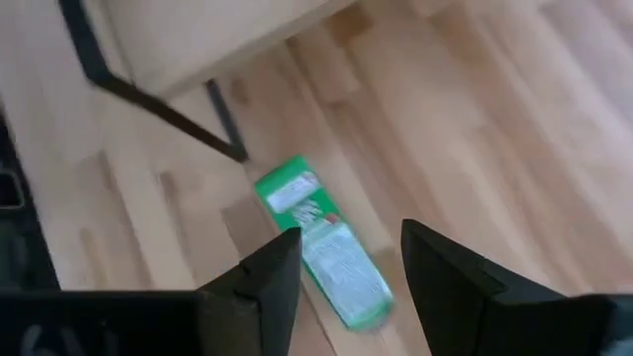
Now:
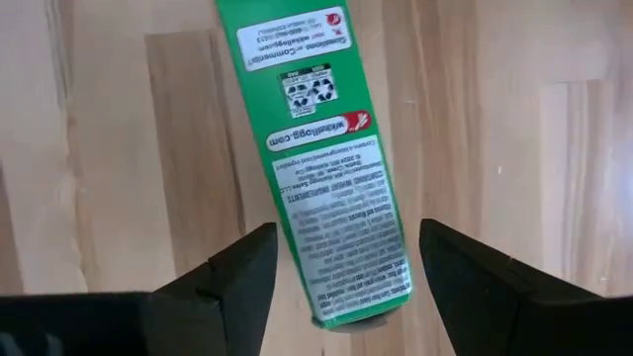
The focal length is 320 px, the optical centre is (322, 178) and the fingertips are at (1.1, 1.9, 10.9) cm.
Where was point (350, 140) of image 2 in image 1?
[333, 228]
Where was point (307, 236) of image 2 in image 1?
[328, 285]
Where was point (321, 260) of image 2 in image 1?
[339, 294]
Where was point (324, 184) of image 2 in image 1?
[328, 254]
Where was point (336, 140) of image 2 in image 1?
[327, 230]
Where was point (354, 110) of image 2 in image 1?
[330, 214]
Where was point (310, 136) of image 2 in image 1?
[315, 234]
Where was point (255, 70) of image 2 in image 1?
[280, 212]
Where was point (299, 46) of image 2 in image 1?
[297, 195]
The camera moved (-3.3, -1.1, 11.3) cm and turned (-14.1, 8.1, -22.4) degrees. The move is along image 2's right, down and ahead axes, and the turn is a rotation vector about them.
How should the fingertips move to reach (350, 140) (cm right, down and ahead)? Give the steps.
Match in image 1: (333, 228)
Lens distortion: small
Without the rotation = (333, 228) rotated by (14.1, -8.1, 22.4) degrees = (284, 142)
Disparity in x = 284 - 350 = -66 px
Pixels from centre = 284 - 322 = -38 px
Depth = (focal length * move right - pixels from centre * move ahead) / disparity = (320 * (-3.3) - (-38) * 11.3) / (-66) = (-1056 - (-429.4)) / (-66) = -626.6 / (-66) = 9.5 cm
Right of the camera = (x - centre x) * depth / focal length = (350 - 322) * 9.5 / 320 = 0.8 cm
Down from the camera = (y - centre y) * depth / focal length = (140 - 178) * 9.5 / 320 = -1.1 cm
Offset = (right, down, depth) - fingertips = (0.8, -1.1, 9.5) - (1.1, 1.9, 10.9) = (-0.3, -3.0, -1.4) cm
Between the fingers? no
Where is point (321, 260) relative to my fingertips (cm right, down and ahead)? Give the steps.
Match in image 1: (339, 294)
Lens distortion: small
Without the rotation = (339, 294) rotated by (14.1, -8.1, 22.4) degrees = (266, 202)
Disparity in y = 202 - 260 = -58 px
Pixels from centre = 202 - 178 = 24 px
Depth = (focal length * move down - pixels from centre * move ahead) / disparity = (320 * (-1.1) - 24 * 11.3) / (-58) = (-352 - 271.2) / (-58) = -623.2 / (-58) = 10.7 cm
Right of the camera = (x - centre x) * depth / focal length = (321 - 322) * 10.7 / 320 = 0.0 cm
Down from the camera = (y - centre y) * depth / focal length = (260 - 178) * 10.7 / 320 = 2.7 cm
Offset = (right, down, depth) - fingertips = (0.0, 2.7, 10.7) - (1.1, 1.9, 10.9) = (-1.1, 0.8, -0.2) cm
Between the fingers? yes
